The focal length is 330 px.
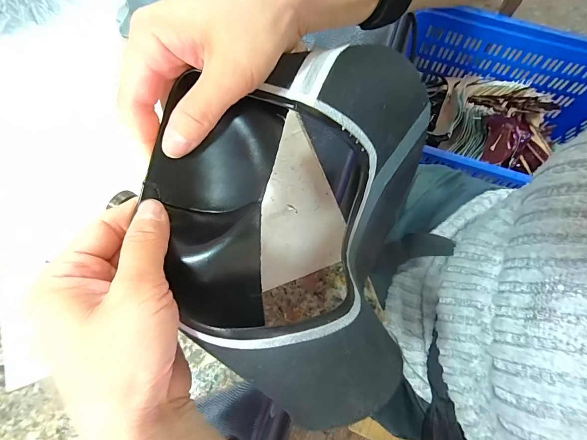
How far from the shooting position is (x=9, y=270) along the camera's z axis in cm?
28.9

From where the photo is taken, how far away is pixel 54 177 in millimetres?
315

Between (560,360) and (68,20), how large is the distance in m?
0.448

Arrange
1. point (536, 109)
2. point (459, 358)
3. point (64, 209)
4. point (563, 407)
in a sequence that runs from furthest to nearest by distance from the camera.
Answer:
1. point (536, 109)
2. point (64, 209)
3. point (459, 358)
4. point (563, 407)

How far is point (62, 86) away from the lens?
32.4cm

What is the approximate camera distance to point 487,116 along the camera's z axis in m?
0.808

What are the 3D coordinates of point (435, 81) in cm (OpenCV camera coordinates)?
(41.4, -40.2, 93.7)

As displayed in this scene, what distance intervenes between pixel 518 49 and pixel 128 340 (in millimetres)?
1131

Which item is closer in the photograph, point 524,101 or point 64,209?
point 64,209

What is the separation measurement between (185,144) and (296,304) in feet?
0.505

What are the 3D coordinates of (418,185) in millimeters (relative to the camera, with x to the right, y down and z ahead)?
(172, -47, 444)

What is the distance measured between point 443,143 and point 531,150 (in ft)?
0.667

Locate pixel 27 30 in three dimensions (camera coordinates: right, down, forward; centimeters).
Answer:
(-24.5, -17.5, 31.0)

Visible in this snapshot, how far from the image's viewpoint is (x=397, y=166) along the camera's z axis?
0.219 metres

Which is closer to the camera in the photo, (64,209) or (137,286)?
(137,286)

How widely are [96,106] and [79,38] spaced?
0.066 metres

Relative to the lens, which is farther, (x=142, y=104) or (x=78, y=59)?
(x=78, y=59)

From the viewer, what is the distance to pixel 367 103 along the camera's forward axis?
0.189 m

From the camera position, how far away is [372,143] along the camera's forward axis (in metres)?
0.201

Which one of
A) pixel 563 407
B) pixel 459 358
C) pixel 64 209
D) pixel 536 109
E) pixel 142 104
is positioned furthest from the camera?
pixel 536 109

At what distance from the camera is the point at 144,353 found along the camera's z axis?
0.140 metres

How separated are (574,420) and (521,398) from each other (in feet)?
0.076

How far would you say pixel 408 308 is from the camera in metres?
0.346
